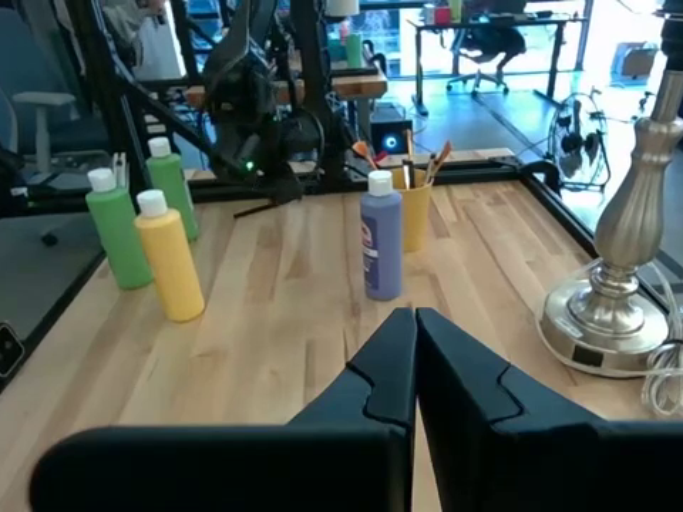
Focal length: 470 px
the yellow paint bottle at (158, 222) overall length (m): 0.163
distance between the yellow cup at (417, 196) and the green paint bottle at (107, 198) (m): 0.394
